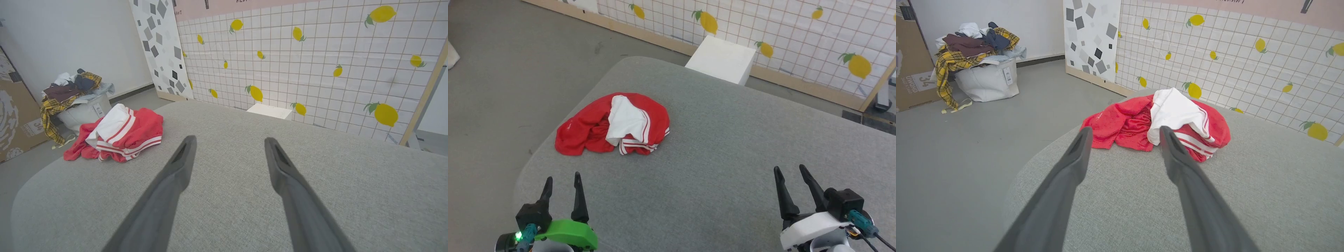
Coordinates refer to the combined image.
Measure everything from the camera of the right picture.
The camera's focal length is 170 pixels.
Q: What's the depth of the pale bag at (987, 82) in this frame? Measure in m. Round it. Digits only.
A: 1.01
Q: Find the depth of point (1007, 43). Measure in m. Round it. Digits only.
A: 0.99
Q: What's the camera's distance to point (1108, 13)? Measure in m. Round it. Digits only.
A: 1.09
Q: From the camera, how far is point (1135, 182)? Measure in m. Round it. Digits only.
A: 0.25
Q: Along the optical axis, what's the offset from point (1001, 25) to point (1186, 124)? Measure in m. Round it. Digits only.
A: -1.09
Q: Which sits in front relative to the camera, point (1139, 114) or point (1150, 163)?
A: point (1150, 163)
